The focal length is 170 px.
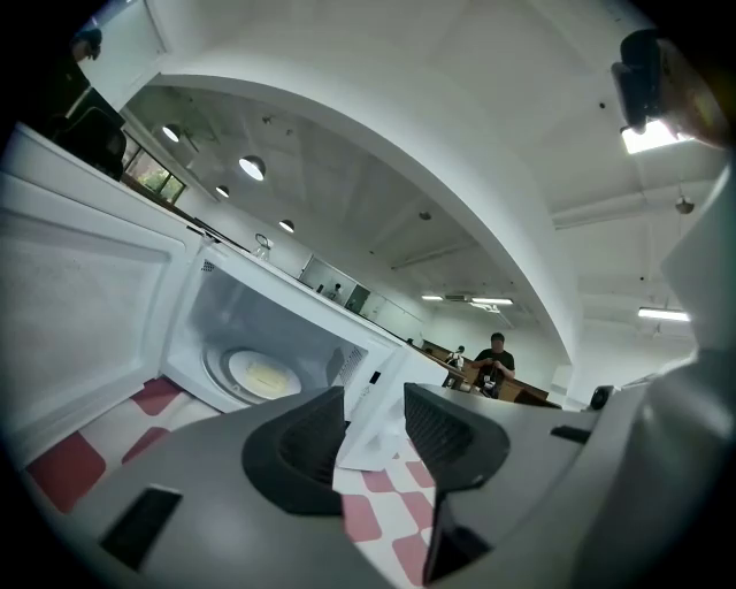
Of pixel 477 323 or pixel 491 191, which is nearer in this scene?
pixel 491 191

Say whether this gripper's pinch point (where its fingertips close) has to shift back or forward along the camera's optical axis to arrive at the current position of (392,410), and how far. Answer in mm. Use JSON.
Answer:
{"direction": "forward", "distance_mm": 134}

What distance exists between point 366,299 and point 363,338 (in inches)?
214.38

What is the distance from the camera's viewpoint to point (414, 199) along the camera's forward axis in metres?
2.698

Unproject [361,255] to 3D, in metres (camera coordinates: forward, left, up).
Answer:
(5.384, 0.258, 1.375)

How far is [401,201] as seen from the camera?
2.889 metres

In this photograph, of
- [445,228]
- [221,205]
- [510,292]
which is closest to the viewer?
[445,228]

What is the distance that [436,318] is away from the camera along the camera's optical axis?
5723 mm

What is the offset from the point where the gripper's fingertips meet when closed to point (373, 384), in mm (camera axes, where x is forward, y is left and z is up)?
(157, 3, -86)

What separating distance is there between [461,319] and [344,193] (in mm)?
4895

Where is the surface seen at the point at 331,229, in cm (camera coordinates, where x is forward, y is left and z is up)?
(502.4, 116.2, 213.9)

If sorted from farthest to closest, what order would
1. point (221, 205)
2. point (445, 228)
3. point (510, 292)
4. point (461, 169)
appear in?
point (221, 205) > point (510, 292) > point (445, 228) > point (461, 169)

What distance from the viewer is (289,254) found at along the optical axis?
485.5cm

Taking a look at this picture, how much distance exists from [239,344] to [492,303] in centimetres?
454.3

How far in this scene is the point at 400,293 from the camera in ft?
19.057

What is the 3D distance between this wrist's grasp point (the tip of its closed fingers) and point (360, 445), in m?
0.225

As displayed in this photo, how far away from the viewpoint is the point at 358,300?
5716 mm

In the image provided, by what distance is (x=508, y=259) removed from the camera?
1.375 m

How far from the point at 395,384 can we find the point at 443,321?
585.8cm

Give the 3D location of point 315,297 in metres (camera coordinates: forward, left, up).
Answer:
(0.232, 0.074, 0.003)

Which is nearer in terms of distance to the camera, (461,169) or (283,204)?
(461,169)

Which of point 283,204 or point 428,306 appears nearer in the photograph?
point 283,204

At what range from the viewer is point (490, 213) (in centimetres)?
125.8

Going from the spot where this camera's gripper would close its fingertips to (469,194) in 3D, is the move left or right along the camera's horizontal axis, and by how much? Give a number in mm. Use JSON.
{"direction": "right", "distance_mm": 810}

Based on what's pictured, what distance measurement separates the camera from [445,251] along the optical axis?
135.23 inches

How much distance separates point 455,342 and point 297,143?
631.8 cm

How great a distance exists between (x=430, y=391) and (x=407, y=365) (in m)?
0.177
